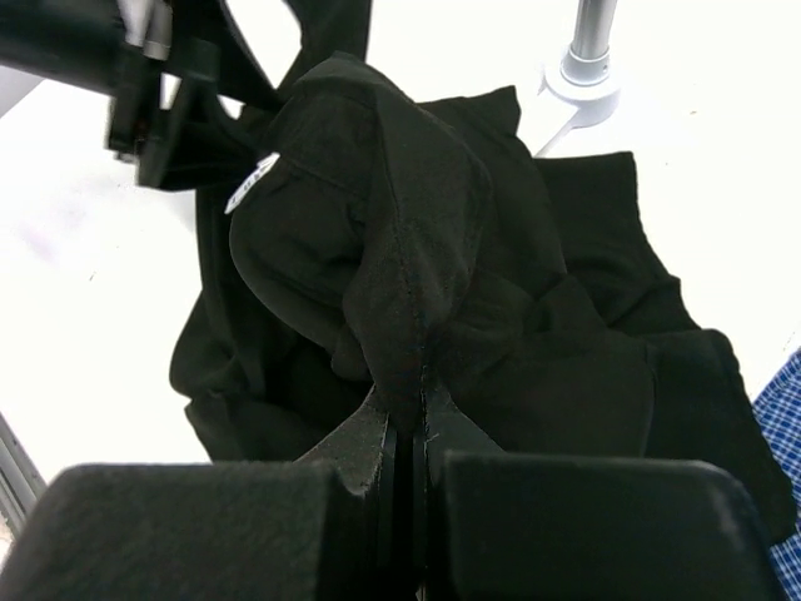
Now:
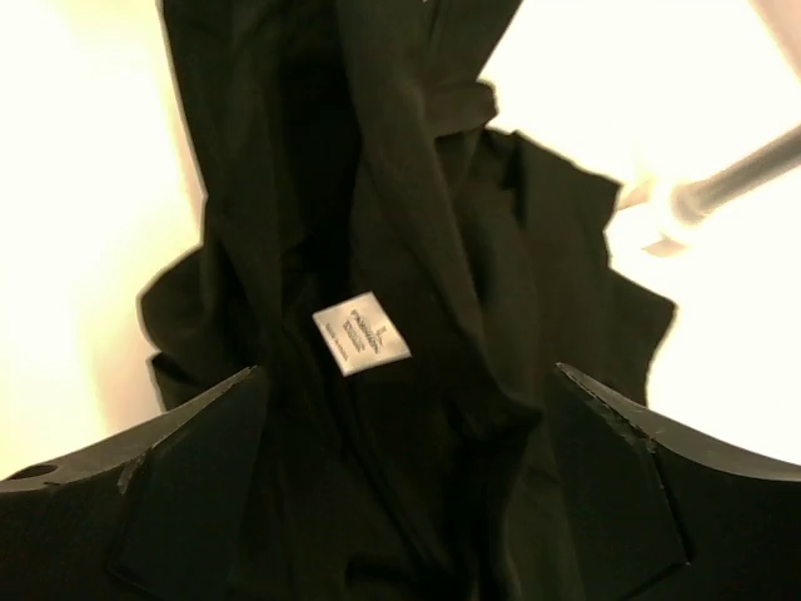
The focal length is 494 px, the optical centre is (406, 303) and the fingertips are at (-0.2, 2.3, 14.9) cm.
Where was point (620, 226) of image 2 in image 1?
[534, 119]
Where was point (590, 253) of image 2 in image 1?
[505, 157]
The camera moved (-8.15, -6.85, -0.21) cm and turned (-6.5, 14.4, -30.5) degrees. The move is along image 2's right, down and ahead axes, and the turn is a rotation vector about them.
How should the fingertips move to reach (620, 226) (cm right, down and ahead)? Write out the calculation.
In image 1: (534, 119)
Lens distortion: small
Without the rotation = (534, 119) rotated by (6.5, -14.4, 30.5) degrees = (503, 126)
Parallax in x = 503 - 620 = -117 px
Pixels from centre = 503 - 406 = 97 px
Depth = (focal length × move right - pixels from centre × move ahead) / parallax = (494 × (-8.15) - 97 × (-0.21)) / (-117) = (-4026.1 - (-20.37)) / (-117) = -4005.73 / (-117) = 34.2 cm
Right of the camera ≈ 15.0 cm
Down from the camera ≈ -5.4 cm
Offset = (right, down, depth) - fingertips = (15.0, -5.4, 34.2) - (-0.2, 2.3, 14.9) = (15.2, -7.7, 19.3) cm
Between the fingers? no
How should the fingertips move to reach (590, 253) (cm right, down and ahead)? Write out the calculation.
In image 1: (505, 157)
Lens distortion: small
Without the rotation = (505, 157) rotated by (6.5, -14.4, 30.5) degrees = (461, 142)
Parallax in x = 461 - 590 = -129 px
Pixels from centre = 461 - 406 = 55 px
Depth = (focal length × move right - pixels from centre × move ahead) / parallax = (494 × (-8.15) - 55 × (-0.21)) / (-129) = (-4026.1 - (-11.55)) / (-129) = -4014.55 / (-129) = 31.1 cm
Right of the camera = (x - centre x) × depth / focal length = (590 - 406) × 31.1 / 494 = 11.6 cm
Down from the camera = (y - centre y) × depth / focal length = (253 - 303) × 31.1 / 494 = -3.1 cm
Offset = (right, down, depth) - fingertips = (11.6, -3.1, 31.1) - (-0.2, 2.3, 14.9) = (11.8, -5.4, 16.2) cm
Between the fingers? no
